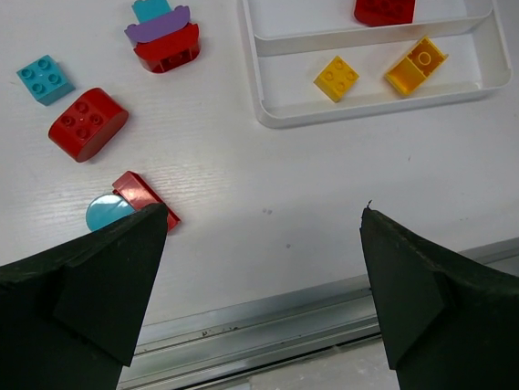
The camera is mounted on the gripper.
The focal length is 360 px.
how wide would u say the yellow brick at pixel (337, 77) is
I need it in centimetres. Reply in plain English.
Best guess: 3.5 cm.
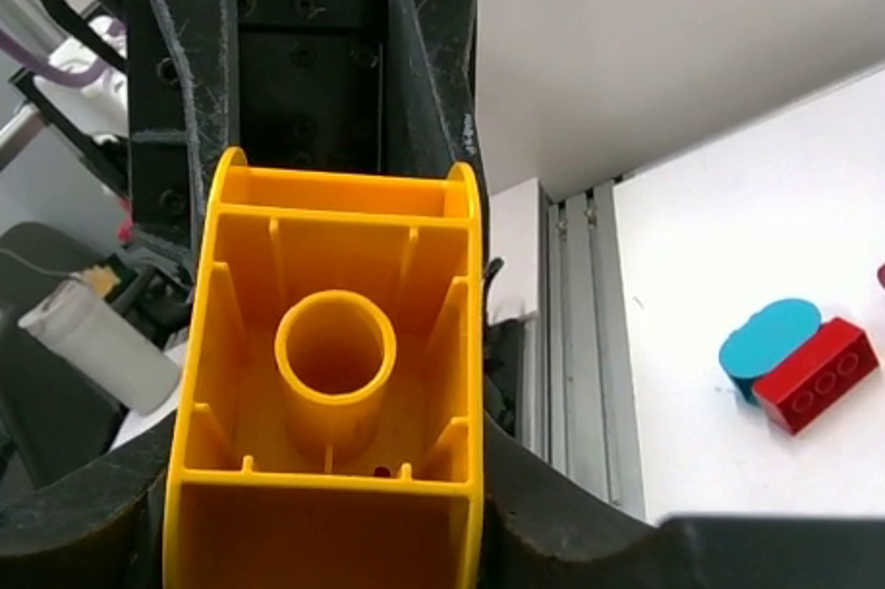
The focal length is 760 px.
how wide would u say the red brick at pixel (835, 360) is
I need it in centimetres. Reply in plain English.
Best guess: 3.7 cm.
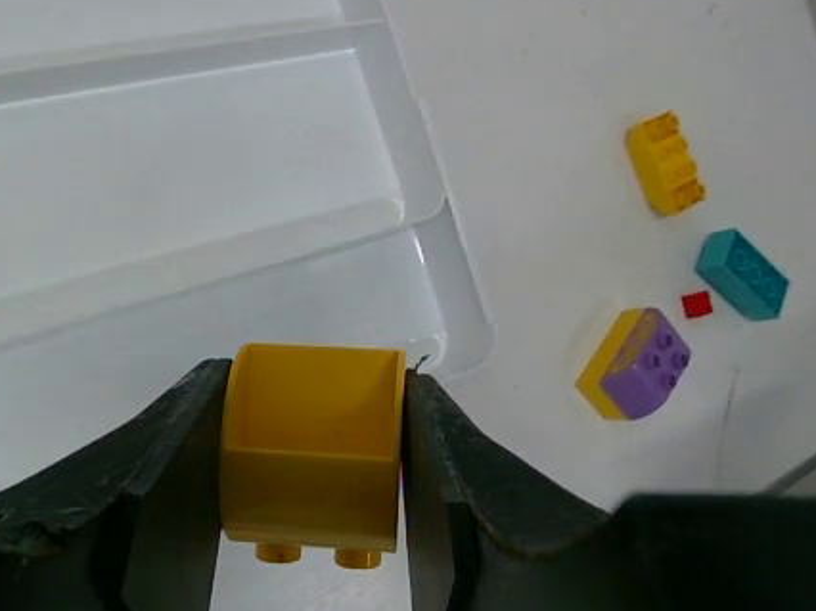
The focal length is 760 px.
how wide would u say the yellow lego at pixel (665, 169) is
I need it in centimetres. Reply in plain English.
Best guess: 3.8 cm.
